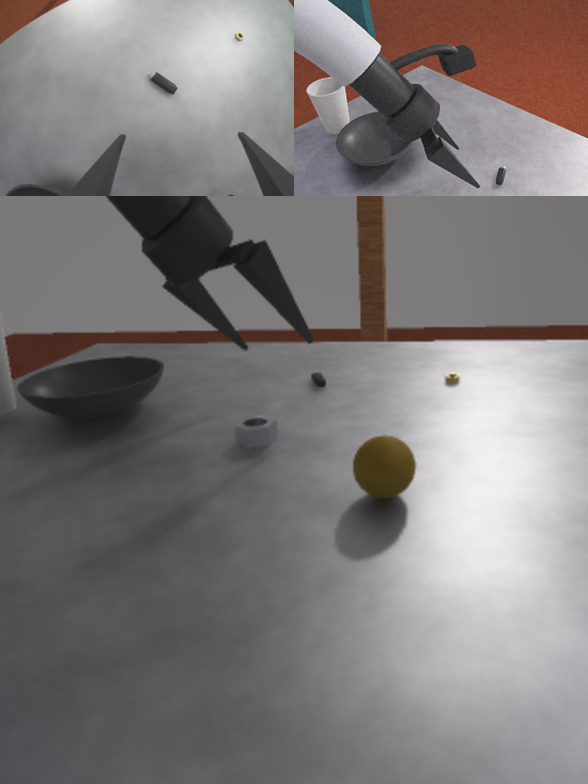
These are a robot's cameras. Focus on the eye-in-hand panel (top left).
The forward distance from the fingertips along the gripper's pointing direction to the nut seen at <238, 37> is 135 mm.
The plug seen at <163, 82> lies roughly 78 mm from the fingertips.
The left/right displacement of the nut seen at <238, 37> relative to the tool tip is 93 mm right.
